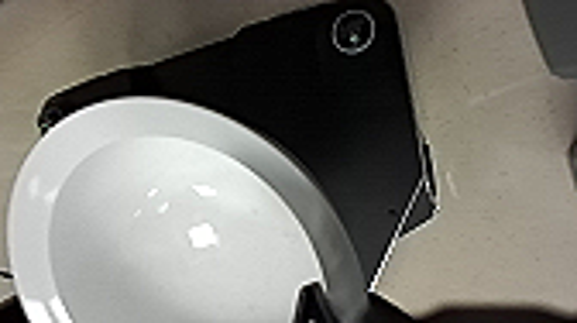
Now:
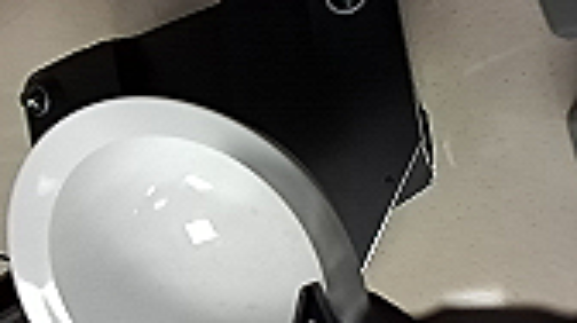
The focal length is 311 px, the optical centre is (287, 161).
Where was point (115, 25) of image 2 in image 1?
[133, 53]
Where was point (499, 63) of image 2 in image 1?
[500, 99]
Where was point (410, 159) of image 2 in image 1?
[413, 192]
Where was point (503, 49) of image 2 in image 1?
[503, 86]
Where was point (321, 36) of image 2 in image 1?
[329, 72]
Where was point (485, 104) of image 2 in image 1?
[487, 138]
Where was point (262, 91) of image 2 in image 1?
[272, 121]
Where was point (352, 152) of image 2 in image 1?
[357, 183]
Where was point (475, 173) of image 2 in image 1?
[478, 205]
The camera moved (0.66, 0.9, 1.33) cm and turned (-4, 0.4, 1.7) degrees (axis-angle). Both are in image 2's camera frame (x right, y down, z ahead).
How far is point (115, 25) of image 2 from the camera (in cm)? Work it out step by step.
In image 1: (133, 53)
Lens distortion: small
Without the rotation = (133, 53) rotated by (4, -0.4, -1.7) degrees = (123, 32)
Shift in x = 123 - 115 = 8 px, too small to triangulate
Depth by eye ≈ 78.9 cm
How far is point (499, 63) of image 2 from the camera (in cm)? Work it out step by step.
In image 1: (500, 99)
Lens distortion: small
Without the rotation = (500, 99) rotated by (4, -0.4, -1.7) degrees = (498, 70)
Shift in y = 70 - 63 = 7 px, too small to triangulate
Depth by eye ≈ 58.7 cm
